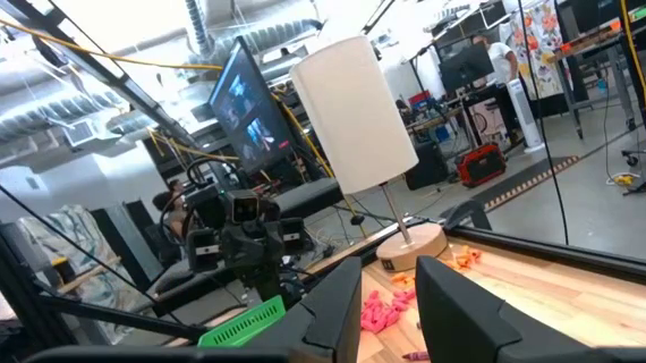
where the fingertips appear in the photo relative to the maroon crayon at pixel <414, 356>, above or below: Above.
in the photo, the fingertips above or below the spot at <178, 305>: Above.
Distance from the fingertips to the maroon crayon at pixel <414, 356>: 361 millimeters.
